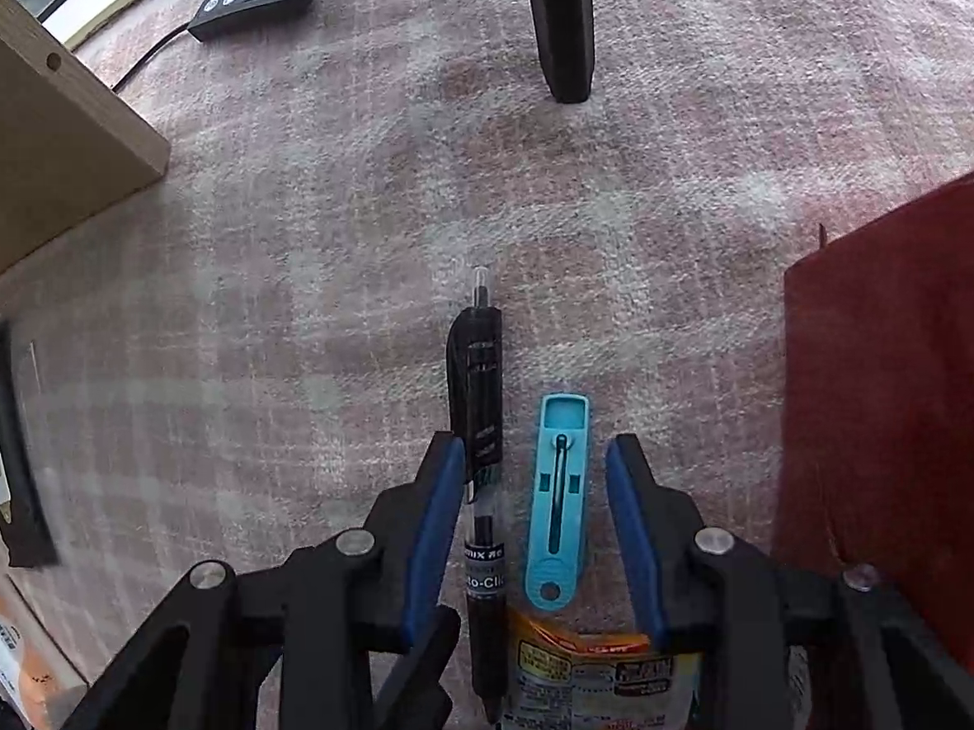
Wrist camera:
How much distance lies between the teal clip located at 554,558 and the black pen located at 476,332, point to point, in millimetres? Tell me briefly.
Around 72 mm.

Not the length, the width: how wide is the teal clip located at 554,558, in millimetres? Tell me briefly.
I'd put it at 15 mm.

